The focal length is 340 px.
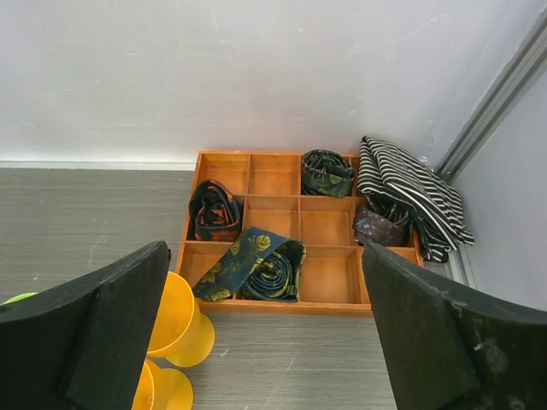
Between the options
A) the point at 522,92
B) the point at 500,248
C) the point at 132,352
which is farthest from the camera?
the point at 500,248

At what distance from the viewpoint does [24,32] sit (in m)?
0.423

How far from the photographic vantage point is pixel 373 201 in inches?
19.09

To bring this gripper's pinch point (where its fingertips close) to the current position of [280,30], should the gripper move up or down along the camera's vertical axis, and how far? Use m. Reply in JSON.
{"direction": "up", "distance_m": 0.237}

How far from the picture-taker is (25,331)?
0.063 metres

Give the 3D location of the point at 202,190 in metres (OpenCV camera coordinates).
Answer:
(-0.098, -0.027, 0.501)

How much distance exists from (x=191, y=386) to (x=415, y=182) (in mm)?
422

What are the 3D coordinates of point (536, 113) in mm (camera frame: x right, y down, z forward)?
(331, -119, 411)

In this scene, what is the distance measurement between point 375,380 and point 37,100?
643mm

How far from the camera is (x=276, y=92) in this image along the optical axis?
19.34 inches

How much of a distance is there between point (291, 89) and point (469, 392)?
466 mm

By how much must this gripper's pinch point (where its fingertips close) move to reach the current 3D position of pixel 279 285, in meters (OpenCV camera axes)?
(0.017, 0.088, 0.312)

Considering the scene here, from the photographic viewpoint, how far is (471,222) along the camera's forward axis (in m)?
0.543

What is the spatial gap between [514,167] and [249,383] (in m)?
0.454

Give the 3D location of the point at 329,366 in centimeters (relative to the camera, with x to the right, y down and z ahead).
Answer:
(8.1, 21.1, 44.5)

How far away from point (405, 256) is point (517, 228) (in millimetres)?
145

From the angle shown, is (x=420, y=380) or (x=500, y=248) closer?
(x=420, y=380)

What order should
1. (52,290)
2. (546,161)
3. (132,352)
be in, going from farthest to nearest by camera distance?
(546,161)
(132,352)
(52,290)

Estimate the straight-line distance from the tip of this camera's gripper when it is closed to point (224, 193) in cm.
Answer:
34.6

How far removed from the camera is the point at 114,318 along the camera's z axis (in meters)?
0.099

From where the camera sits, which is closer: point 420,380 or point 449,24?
point 420,380

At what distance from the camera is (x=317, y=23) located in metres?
0.401

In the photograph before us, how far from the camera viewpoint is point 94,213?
57.1cm

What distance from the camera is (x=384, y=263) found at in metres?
0.121

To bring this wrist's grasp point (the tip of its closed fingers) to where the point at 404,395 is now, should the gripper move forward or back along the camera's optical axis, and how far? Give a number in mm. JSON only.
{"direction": "back", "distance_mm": 45}

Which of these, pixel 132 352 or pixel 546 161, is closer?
pixel 132 352

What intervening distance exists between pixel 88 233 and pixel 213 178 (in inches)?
8.89
